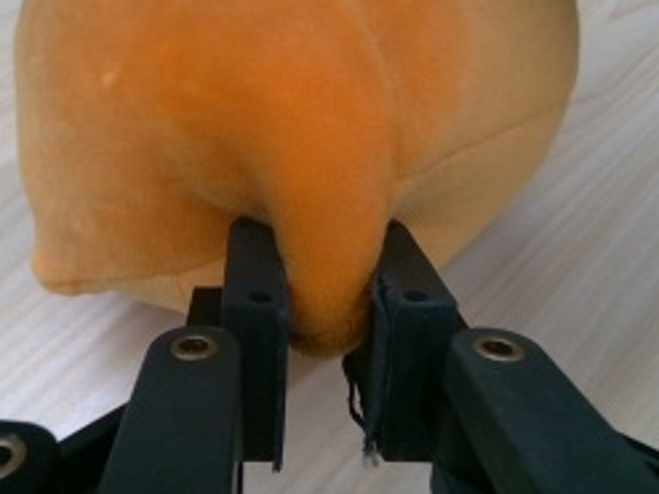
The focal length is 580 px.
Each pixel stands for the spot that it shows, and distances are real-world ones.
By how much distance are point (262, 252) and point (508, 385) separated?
3.8 cm

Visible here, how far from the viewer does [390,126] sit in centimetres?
7.8

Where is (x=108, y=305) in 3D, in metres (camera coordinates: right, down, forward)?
(-0.070, 0.019, 0.177)

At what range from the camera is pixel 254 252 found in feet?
0.281

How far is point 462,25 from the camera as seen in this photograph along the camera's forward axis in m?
0.081

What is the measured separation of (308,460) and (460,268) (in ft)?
0.248

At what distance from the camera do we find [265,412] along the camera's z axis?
78mm

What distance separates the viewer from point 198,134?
7.7cm

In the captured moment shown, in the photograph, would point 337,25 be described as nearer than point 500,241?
Yes

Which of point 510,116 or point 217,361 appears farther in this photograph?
point 510,116

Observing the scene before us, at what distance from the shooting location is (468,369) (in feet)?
0.222

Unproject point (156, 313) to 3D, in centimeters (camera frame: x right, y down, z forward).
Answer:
(-5.4, 2.1, 17.6)

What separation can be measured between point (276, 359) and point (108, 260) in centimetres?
5.0

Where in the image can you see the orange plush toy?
[300,81]

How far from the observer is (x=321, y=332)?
0.088 m

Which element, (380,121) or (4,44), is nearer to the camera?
(380,121)

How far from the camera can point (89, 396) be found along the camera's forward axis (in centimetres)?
16.0

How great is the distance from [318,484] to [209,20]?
121 millimetres
